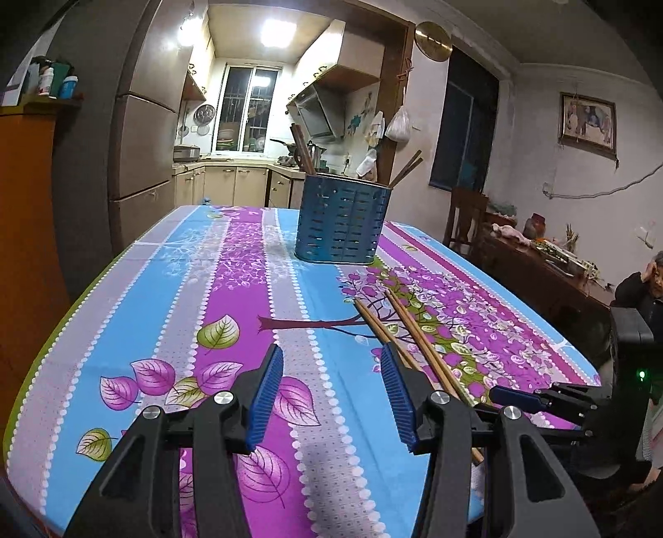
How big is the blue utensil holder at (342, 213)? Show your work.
Actual span ≈ 14.1 cm
Edge pixels: (299, 214), (381, 228)
Span in pixels = √((381 − 299)² + (228 − 214)²) = 83 px
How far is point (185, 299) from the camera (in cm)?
26.8
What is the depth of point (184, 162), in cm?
230.3
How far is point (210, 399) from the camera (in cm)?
7.3
